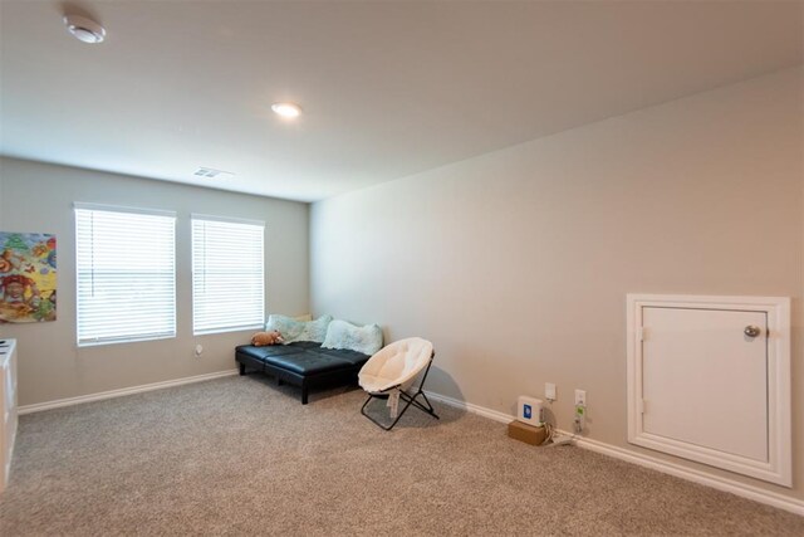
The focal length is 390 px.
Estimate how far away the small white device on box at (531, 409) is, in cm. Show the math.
Opposite edges: (529, 396), (529, 424)
Actual size ≈ 22.5 cm
Size in the image = 424 - 396 = 28 px
Depth = focal length × actual size / size in the image = 390 × 22.5 / 28 = 313.4 cm
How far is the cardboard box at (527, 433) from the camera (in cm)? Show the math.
Opposite edges: (507, 429), (548, 437)
Actual size ≈ 32.4 cm
Size in the image = √((548 - 507)² + (437 - 429)²) = 42 px
Depth = focal length × actual size / size in the image = 390 × 32.4 / 42 = 300.9 cm
